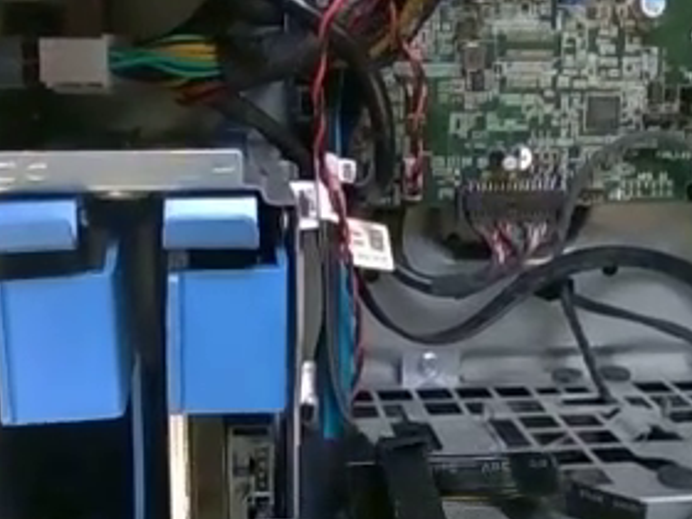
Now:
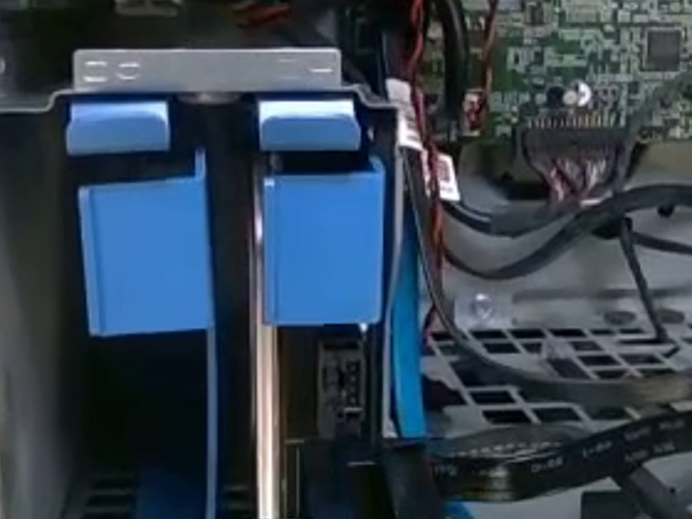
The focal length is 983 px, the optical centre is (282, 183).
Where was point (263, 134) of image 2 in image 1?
[166, 233]
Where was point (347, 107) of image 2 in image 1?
[249, 205]
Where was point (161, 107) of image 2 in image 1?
[69, 206]
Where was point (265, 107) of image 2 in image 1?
[170, 206]
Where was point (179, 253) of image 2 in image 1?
[88, 345]
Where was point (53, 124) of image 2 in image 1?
out of view
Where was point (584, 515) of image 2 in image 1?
out of view
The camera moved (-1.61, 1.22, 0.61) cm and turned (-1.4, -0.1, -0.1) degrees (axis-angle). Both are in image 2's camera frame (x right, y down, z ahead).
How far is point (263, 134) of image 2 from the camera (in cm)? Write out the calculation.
Same point in image 1: (166, 233)
Lens distortion: small
Without the rotation = (166, 233) rotated by (1.4, 0.1, 0.1) degrees = (168, 209)
Shift in x = 168 − 263 = -95 px
Pixels from centre = 168 − 282 = -114 px
Depth = (focal length × move right − pixels from centre × move ahead) ÷ shift = (983 × (-1.61) − (-114) × 0.61) ÷ (-95) = (-1582.63 − (-69.54)) ÷ (-95) = -1513.09 ÷ (-95) = 15.9 cm
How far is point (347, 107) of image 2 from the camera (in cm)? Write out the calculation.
Same point in image 1: (249, 205)
Lens distortion: small
Without the rotation = (249, 205) rotated by (1.4, 0.1, 0.1) degrees = (251, 181)
Shift in x = 251 − 347 = -96 px
Pixels from centre = 251 − 282 = -31 px
Depth = (focal length × move right − pixels from centre × move ahead) ÷ shift = (983 × (-1.61) − (-31) × 0.61) ÷ (-96) = (-1582.63 − (-18.91)) ÷ (-96) = -1563.72 ÷ (-96) = 16.3 cm
